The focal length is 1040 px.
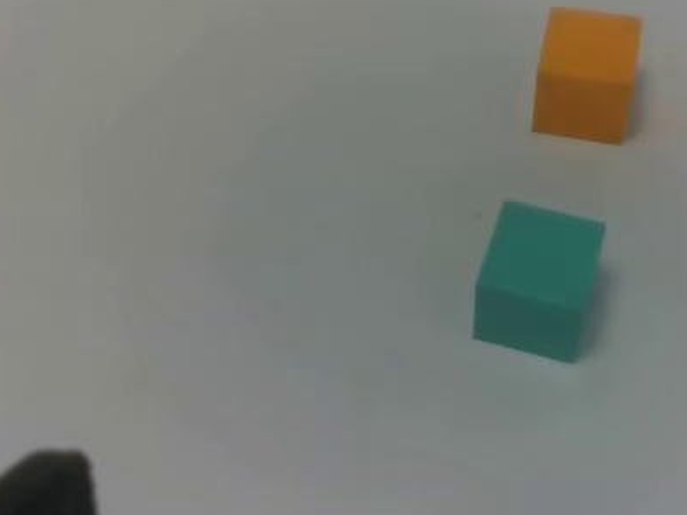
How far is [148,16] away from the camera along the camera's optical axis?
531 mm

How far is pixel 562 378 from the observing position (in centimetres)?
39.2

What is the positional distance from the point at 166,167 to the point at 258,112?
5.0 centimetres

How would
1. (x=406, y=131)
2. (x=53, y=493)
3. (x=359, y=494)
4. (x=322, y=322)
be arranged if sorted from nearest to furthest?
1. (x=53, y=493)
2. (x=359, y=494)
3. (x=322, y=322)
4. (x=406, y=131)

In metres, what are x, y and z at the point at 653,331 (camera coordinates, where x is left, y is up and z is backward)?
(-0.120, -0.029, -0.401)

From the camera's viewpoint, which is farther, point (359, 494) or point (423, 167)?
point (423, 167)

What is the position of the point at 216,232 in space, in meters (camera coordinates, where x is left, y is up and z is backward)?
(0.053, 0.011, -0.447)

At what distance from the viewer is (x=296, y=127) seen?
1.570 feet

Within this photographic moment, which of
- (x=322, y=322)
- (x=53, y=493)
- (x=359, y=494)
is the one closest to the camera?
(x=53, y=493)

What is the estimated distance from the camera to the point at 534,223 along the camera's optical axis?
388 millimetres

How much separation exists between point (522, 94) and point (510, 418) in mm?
168

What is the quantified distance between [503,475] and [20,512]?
286 mm

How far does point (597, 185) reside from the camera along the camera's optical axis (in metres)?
0.445

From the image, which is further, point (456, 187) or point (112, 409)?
point (456, 187)

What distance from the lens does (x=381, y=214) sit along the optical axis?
1.460 feet

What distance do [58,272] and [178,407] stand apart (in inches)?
3.35

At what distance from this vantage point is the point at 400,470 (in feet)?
1.231

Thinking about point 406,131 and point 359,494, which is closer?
point 359,494

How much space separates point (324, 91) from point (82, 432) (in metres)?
0.192

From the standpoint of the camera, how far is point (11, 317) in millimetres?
429

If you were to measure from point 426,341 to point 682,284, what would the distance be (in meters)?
0.106

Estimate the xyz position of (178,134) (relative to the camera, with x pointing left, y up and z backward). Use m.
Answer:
(0.075, 0.056, -0.482)

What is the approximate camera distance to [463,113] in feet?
1.565
